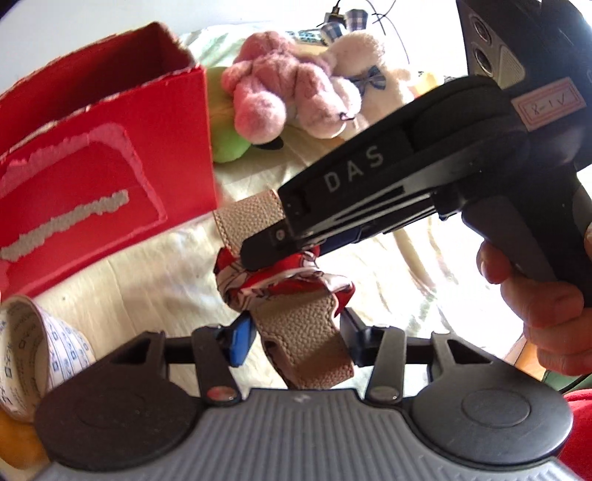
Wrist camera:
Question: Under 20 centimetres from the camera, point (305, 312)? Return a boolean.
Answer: True

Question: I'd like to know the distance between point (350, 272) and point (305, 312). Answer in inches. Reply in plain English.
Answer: The vector from point (350, 272) to point (305, 312) has a length of 3.9 inches.

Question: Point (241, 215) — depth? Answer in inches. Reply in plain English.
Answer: The distance between the lens and point (241, 215) is 5.8 inches.

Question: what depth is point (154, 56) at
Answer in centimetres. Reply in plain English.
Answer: Point (154, 56) sits 21.4 centimetres from the camera.

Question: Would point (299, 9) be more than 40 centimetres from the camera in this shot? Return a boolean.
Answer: True

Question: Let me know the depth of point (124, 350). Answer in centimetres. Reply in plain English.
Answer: The camera is separated from point (124, 350) by 7.3 centimetres.

